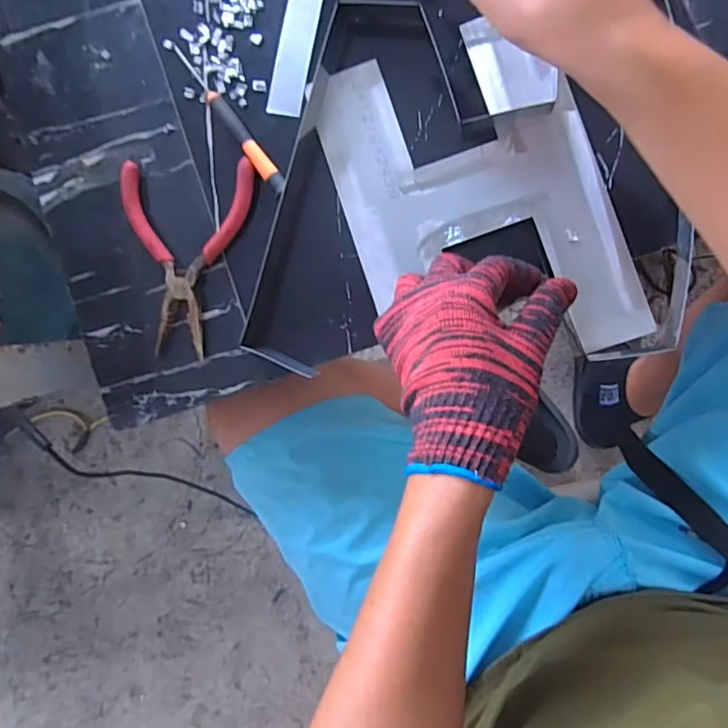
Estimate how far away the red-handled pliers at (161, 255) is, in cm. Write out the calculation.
Edge pixels: (244, 157), (156, 354)
Real size parallel to the image plane: about 15.9 cm
Apparent size = sqrt((244 - 156)^2 + (354 - 157)^2) = 216 px
Focal length: about 570 px
Distance = focal length * real size / apparent size = 570 * 15.9 / 216 = 42.0 cm
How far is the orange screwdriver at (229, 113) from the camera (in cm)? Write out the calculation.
Edge pixels: (169, 41), (282, 192)
Real size parallel to the image plane: about 13.9 cm
Apparent size = sqrt((282 - 169)^2 + (192 - 41)^2) = 189 px
Distance = focal length * real size / apparent size = 570 * 13.9 / 189 = 41.9 cm
